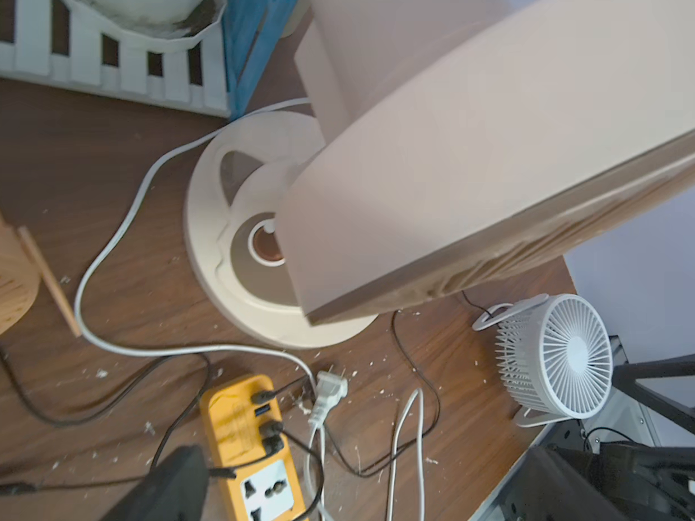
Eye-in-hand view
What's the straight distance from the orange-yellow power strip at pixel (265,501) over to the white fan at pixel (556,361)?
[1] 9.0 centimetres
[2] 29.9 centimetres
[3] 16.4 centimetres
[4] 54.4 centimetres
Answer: 2
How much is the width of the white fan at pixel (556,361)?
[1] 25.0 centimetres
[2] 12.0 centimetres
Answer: 2
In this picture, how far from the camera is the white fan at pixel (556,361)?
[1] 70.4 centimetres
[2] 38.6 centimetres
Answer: 2
